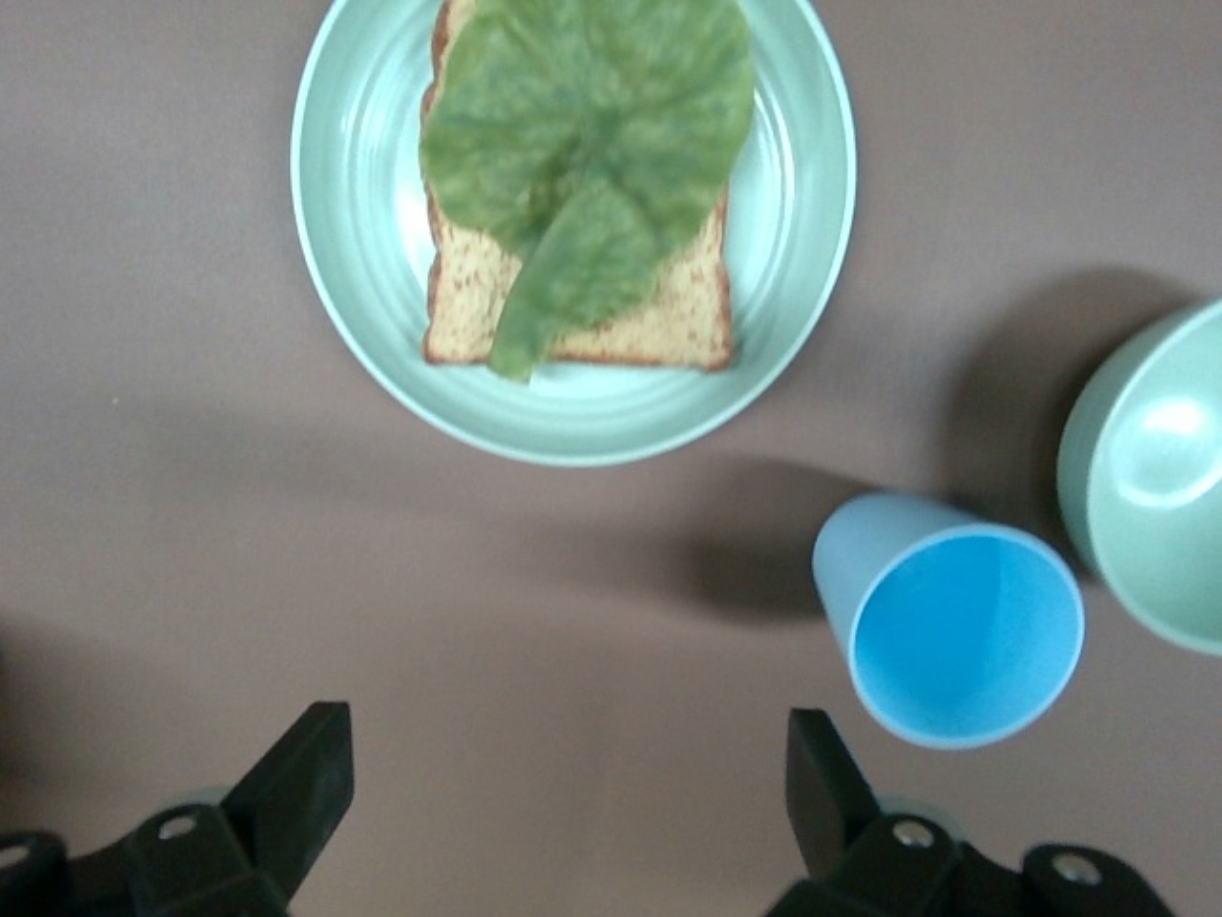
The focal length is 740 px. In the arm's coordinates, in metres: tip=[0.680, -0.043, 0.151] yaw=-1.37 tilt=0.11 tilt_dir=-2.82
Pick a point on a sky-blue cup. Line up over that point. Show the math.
Sky-blue cup: pixel (957, 619)
Spot straight below the gripper: (588, 542)
Error right in the picture ≈ 0.148 m
Error up in the picture ≈ -0.026 m
Picture right, in the arm's axes = (cos(yaw), sin(yaw)) = (cos(-1.37), sin(-1.37)) = (0.199, -0.980)
Picture up, in the arm's axes = (-sin(yaw), cos(yaw)) = (0.980, 0.199)
Move = error right × picture right + error up × picture up = 0.148 × (0.199, -0.980) + (-0.026) × (0.980, 0.199) = (0.004, -0.150) m
New position = tip + move = (0.680, -0.043) + (0.004, -0.150) = (0.684, -0.193) m
Length of the move = √(0.004² + (-0.150)²) = 0.150 m
Lined up before moving (within 0.02 m)? 0.150 ≥ 0.02, so no
